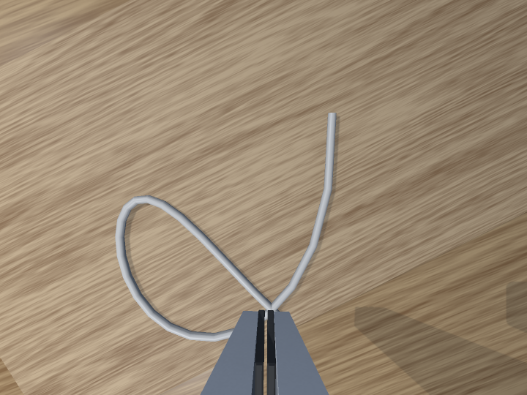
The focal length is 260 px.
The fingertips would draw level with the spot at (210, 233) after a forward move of 3.2 inches.
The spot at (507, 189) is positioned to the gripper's right.
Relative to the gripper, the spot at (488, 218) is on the right.
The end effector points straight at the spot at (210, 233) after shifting 1.6 inches to the left and 0.6 inches up.
